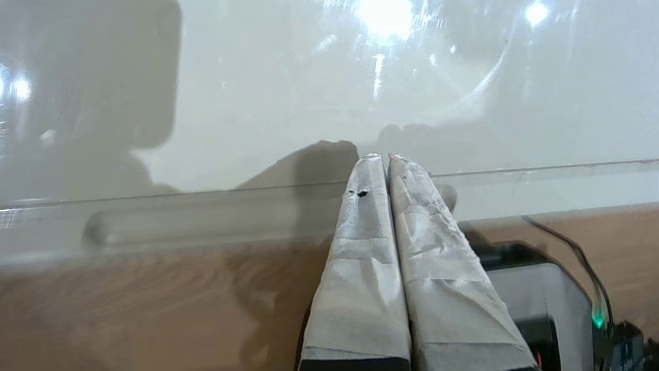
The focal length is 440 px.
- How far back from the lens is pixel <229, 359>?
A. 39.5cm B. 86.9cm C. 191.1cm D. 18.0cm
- B.
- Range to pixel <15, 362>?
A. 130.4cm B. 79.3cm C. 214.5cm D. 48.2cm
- B.
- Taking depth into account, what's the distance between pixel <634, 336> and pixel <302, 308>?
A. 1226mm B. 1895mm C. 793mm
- C.
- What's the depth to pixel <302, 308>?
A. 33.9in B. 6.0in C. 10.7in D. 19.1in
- A.
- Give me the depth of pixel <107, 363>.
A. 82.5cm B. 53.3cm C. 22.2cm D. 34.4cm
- A.
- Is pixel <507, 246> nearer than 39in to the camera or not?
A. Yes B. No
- A.
